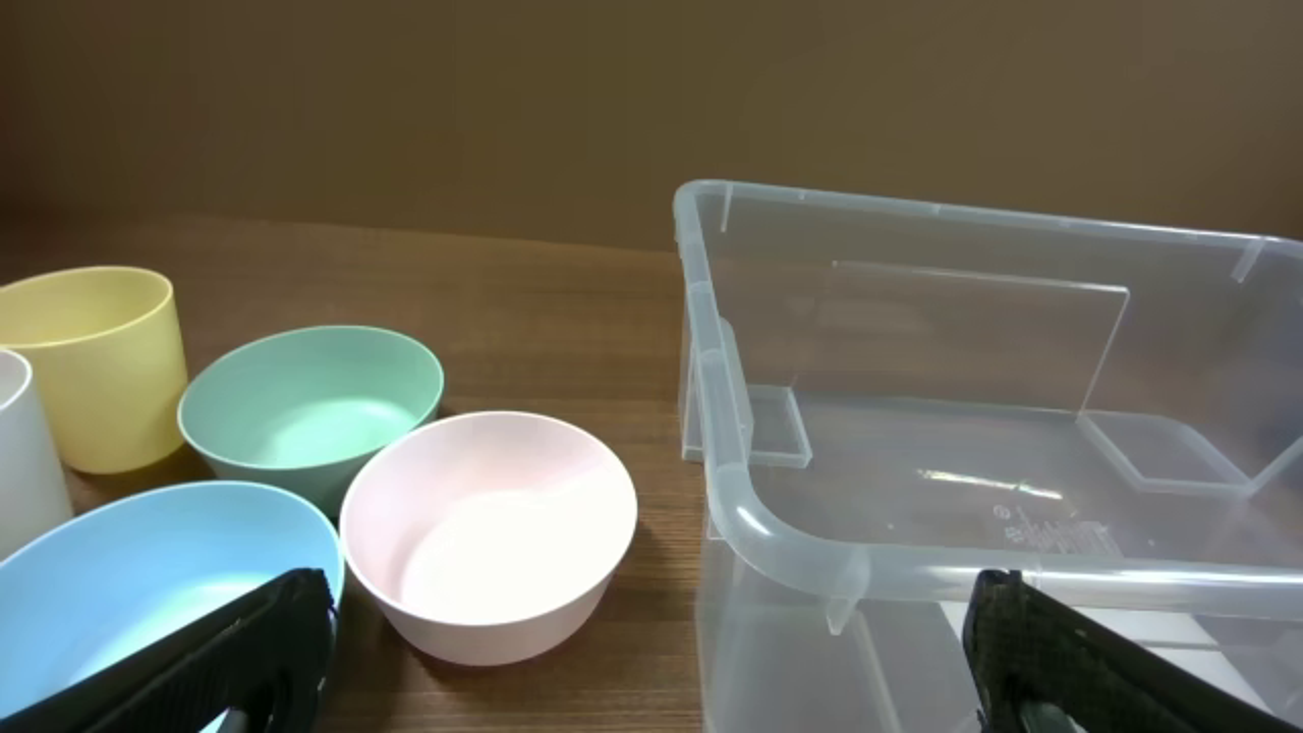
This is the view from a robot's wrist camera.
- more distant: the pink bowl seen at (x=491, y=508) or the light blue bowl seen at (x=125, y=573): the pink bowl
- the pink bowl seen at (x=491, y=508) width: 4.5 inches
